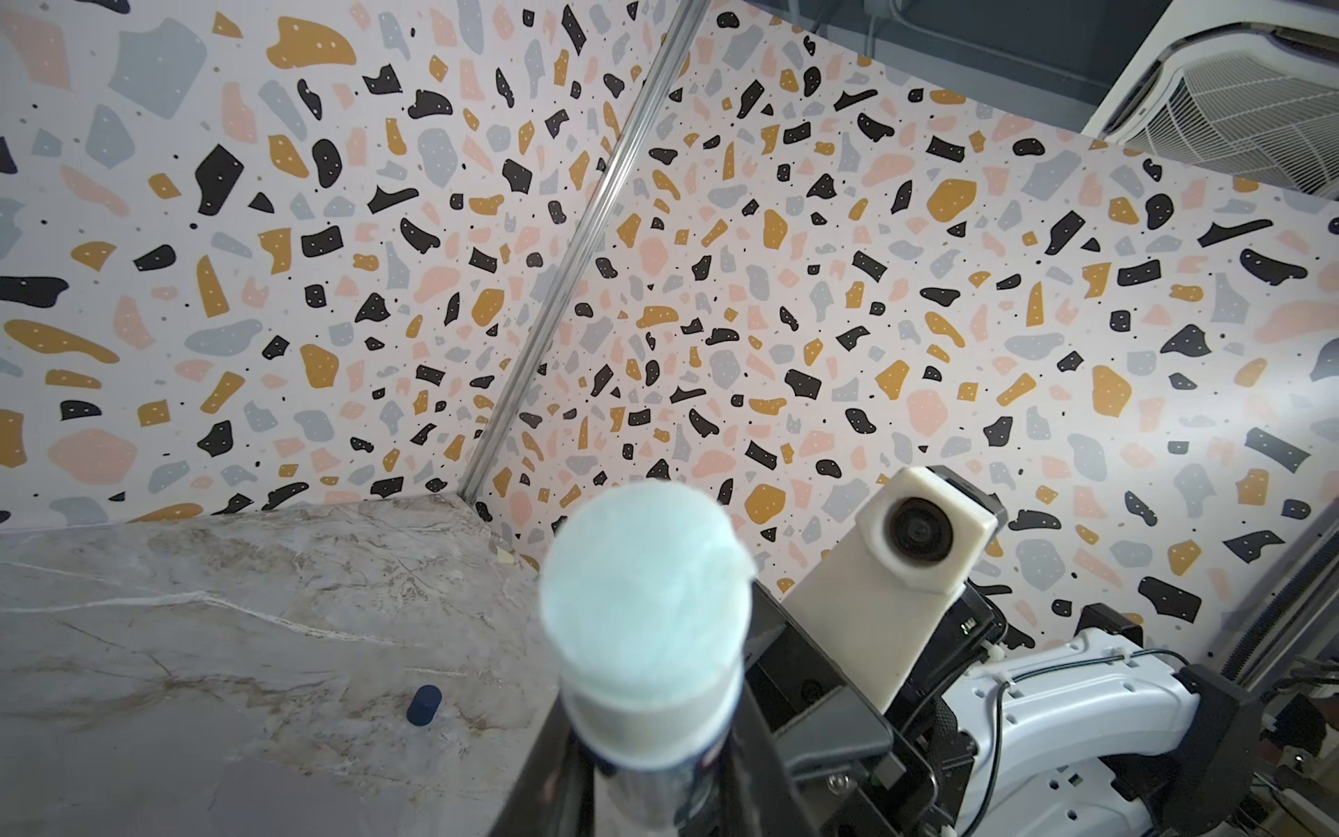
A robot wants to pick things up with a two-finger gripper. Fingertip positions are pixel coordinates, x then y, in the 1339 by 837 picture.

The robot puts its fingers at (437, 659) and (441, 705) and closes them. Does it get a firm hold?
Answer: No

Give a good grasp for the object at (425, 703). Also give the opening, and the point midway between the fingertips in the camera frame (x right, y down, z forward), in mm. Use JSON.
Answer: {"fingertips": [[400, 702], [444, 720]], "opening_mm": 45, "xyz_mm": [-238, 252, 469]}

